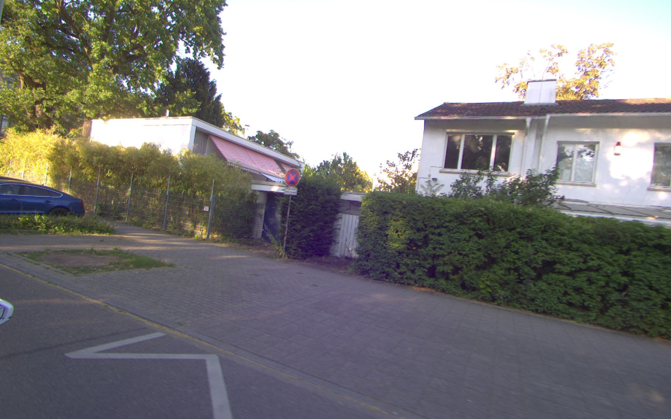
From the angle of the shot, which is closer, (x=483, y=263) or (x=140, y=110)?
(x=483, y=263)

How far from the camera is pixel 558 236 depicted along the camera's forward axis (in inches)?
306

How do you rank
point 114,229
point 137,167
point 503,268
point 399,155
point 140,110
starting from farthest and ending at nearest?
1. point 140,110
2. point 399,155
3. point 137,167
4. point 114,229
5. point 503,268

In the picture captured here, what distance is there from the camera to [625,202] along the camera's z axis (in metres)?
11.8

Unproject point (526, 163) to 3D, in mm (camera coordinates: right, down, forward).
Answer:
(6781, -1890, 12314)

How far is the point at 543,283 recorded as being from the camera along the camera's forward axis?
25.9 feet

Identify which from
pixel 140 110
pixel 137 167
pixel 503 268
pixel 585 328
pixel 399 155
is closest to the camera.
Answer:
pixel 585 328

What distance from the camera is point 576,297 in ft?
25.1

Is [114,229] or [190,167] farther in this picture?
[190,167]

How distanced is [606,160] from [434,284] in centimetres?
844

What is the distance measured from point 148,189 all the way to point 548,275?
15.5 metres

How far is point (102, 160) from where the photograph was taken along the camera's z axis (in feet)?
52.7

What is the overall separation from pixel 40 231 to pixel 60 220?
3.27 ft

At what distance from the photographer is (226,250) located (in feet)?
39.0

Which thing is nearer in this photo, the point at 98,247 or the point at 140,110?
the point at 98,247

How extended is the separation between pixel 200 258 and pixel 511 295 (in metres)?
8.00

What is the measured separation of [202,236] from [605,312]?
12898 millimetres

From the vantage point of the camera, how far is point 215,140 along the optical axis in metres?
21.8

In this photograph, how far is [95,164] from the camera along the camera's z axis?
1611 centimetres

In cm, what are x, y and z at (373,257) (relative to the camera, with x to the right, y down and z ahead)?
(102, 105, 966)

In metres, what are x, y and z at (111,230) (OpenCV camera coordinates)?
(-7.82, 0.38, 11.94)

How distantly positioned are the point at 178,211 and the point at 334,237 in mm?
6759

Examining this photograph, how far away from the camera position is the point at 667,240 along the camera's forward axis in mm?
7060
